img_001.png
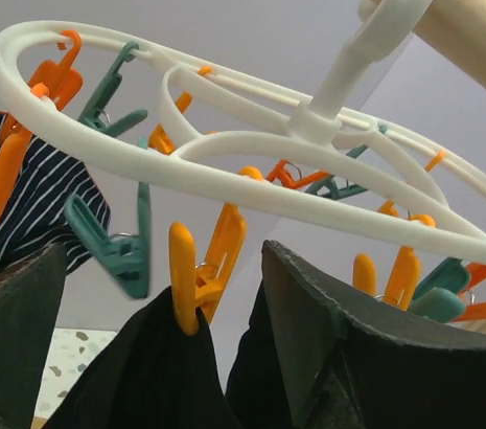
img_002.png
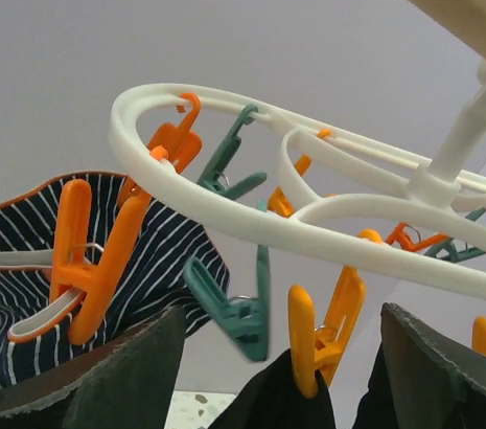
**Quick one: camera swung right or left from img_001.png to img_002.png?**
left

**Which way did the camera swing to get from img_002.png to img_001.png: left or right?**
right

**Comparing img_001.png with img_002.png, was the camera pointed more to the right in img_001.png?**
yes

